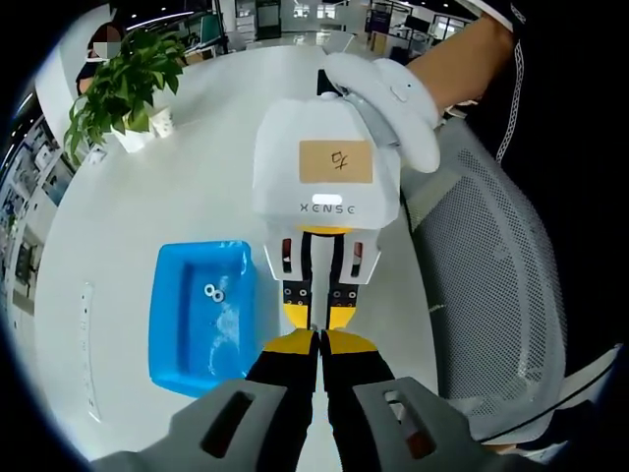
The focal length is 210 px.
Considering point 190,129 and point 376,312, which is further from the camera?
point 190,129

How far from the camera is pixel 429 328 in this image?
8.54 inches

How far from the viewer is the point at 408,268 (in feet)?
0.838

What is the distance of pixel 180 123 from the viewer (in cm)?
42.7

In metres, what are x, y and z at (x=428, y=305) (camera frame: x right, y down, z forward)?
(0.163, 0.101, 0.263)

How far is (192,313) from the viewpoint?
0.212m

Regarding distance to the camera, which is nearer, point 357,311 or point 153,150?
point 357,311

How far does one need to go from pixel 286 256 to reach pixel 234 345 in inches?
5.52

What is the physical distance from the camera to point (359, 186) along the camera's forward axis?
0.225 ft

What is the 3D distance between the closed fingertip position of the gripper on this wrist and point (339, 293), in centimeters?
4.7

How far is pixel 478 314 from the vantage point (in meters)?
0.190

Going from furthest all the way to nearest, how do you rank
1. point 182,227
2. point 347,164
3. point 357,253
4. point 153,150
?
point 153,150 > point 182,227 > point 357,253 > point 347,164

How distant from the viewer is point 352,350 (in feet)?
0.266

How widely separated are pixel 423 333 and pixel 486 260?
0.123 metres

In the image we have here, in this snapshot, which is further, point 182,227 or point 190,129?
point 190,129

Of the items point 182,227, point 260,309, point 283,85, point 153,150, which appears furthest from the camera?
point 283,85

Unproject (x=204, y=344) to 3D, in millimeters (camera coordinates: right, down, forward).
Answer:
(-135, 128, 196)

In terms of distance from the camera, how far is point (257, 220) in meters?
0.281

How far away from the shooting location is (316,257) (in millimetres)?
260

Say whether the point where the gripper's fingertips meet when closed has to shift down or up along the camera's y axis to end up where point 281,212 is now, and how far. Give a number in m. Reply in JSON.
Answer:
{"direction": "up", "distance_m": 0.067}

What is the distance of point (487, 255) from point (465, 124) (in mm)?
181

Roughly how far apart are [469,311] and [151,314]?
37.8 cm

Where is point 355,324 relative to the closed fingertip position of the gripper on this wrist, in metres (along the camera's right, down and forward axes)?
(0.039, 0.042, 0.106)

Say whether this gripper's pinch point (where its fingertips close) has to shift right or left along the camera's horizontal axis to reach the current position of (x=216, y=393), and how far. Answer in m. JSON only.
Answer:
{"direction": "left", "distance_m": 0.035}

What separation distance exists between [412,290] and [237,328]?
219 millimetres

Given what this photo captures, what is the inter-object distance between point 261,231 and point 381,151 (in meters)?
0.225

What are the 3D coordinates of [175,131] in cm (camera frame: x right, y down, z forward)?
(-38.6, -28.5, 40.7)
